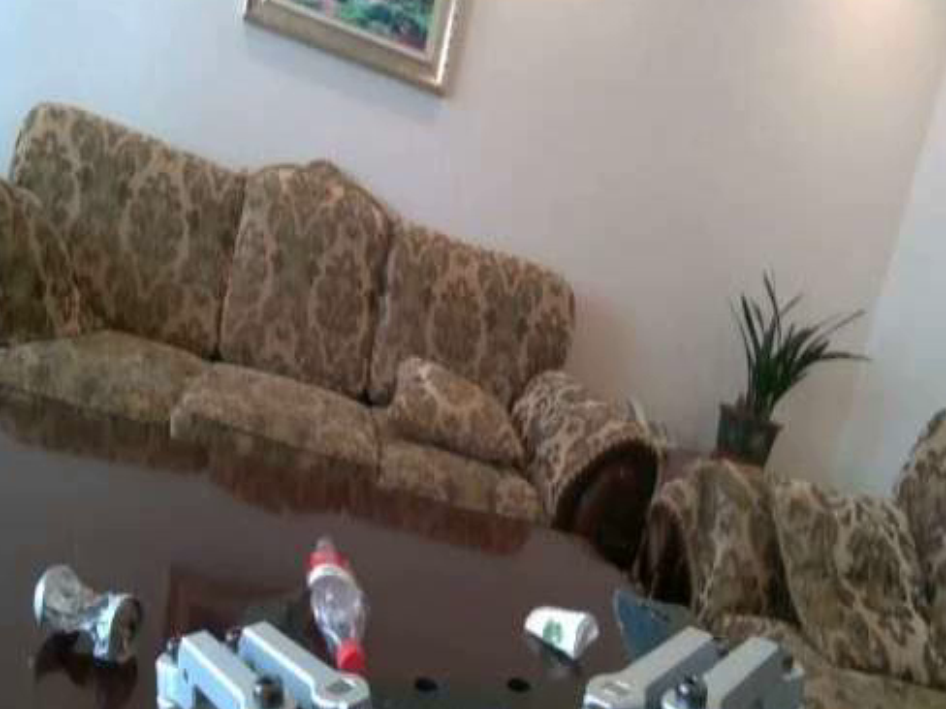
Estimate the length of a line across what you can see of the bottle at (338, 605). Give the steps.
True size ~ 15.5 cm
Edge pixels: (313, 552), (365, 662)
Apparent size = sqrt((365 - 313)**2 + (662 - 552)**2) = 122 px
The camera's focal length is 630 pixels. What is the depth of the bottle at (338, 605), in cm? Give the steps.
Distance from the camera = focal length * true size / apparent size = 630 * 15.5 / 122 = 80.0 cm
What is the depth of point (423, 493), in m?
1.81
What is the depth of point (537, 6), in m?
2.62
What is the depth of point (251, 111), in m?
2.53
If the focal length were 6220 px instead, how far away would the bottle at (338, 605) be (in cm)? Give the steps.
Distance from the camera = focal length * true size / apparent size = 6220 * 15.5 / 122 = 790.2 cm
